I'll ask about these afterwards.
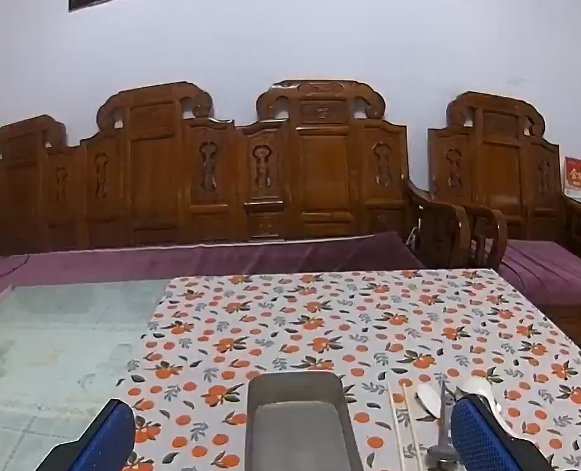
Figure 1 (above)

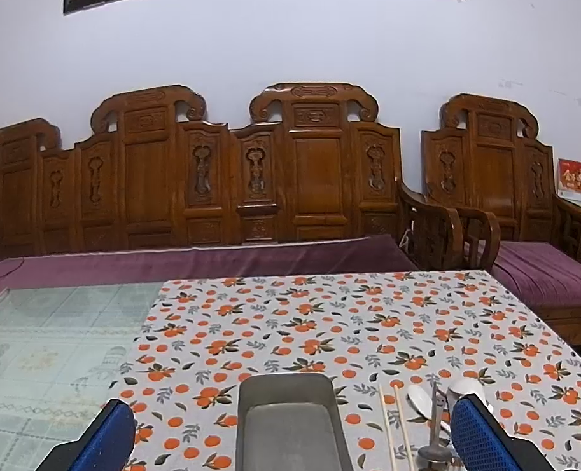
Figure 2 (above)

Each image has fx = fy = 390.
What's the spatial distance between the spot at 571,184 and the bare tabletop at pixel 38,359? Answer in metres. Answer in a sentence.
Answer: They're about 2.16 meters apart.
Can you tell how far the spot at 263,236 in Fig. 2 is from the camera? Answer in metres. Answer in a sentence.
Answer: It's 1.58 meters away.
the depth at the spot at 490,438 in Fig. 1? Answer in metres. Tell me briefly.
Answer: About 0.08 meters.
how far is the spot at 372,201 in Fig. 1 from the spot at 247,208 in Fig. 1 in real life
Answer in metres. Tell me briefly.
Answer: Roughly 0.50 meters.
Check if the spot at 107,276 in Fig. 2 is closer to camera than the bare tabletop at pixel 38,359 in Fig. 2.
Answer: No.
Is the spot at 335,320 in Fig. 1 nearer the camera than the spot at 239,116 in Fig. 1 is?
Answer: Yes.
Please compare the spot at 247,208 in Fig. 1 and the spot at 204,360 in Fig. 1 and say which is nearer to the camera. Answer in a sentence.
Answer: I'd say the spot at 204,360 in Fig. 1.
